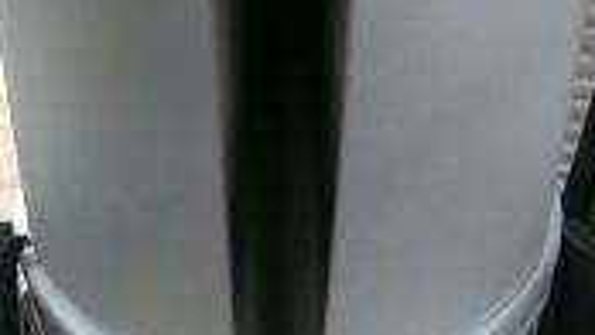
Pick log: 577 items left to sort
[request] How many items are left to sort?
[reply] 577 items
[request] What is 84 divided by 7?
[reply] 12
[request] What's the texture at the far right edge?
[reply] There is a pale, ribbed edge with a row of small ridges.
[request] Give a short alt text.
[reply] Blurry close-up of pale surface with dark band
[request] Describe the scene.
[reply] A smooth, pale grey surface fills most of this blurry close-up, with a dark vertical band running down the middle. A pale curved rim shows near the bottom, and there are dark shapes at the lower left and right edges.
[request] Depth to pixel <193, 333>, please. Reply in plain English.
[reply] Looks like 6.6 cm.
